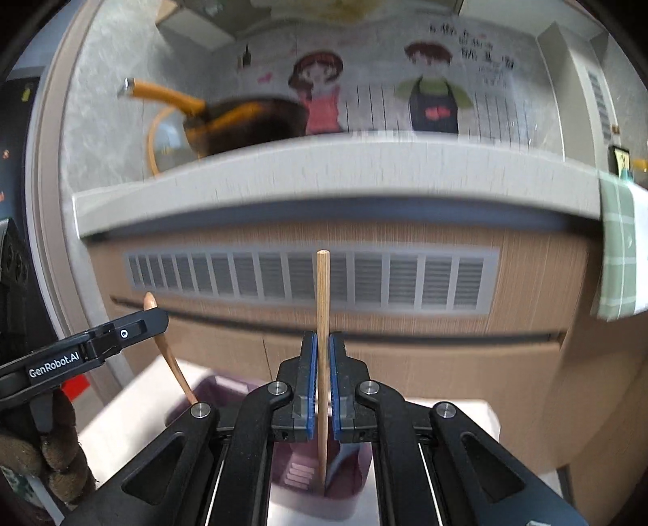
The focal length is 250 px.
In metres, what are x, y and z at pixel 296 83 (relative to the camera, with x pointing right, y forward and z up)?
(-0.092, 0.681, 0.670)

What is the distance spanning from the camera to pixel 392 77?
602 millimetres

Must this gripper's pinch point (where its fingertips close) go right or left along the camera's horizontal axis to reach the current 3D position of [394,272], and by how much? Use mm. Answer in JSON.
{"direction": "right", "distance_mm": 75}

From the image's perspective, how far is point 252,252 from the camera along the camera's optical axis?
0.291m

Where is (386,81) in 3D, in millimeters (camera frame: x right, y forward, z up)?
(207, 613, 627)

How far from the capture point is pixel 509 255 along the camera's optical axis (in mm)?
215

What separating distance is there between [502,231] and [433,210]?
0.083 m

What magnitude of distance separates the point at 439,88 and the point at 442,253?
0.719 m

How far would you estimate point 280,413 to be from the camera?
2.81 inches

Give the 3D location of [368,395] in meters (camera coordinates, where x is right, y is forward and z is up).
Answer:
(0.015, 0.076, -0.040)

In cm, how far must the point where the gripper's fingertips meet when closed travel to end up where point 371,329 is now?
16.8

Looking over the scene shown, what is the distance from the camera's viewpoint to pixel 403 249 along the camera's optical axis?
0.246 meters

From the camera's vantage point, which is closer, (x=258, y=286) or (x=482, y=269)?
(x=482, y=269)

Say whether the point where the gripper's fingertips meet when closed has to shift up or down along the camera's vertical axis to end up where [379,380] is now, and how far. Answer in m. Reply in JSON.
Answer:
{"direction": "down", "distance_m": 0.106}

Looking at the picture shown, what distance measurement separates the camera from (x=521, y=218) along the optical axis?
19.9 centimetres

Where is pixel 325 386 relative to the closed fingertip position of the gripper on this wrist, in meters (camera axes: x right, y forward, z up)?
(0.000, -0.014, -0.019)

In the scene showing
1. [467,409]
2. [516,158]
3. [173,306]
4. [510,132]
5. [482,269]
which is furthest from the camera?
[510,132]

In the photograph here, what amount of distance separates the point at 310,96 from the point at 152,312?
2.754ft

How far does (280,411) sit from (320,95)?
0.890m

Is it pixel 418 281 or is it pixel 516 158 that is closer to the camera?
pixel 516 158

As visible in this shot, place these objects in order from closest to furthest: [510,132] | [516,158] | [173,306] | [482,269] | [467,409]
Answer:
[516,158] → [482,269] → [467,409] → [173,306] → [510,132]

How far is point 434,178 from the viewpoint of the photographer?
0.192 metres

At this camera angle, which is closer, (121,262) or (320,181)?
(320,181)

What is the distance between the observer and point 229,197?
24.8 centimetres

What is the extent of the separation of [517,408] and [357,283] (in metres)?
0.348

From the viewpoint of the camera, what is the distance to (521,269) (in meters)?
0.214

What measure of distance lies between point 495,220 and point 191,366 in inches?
20.25
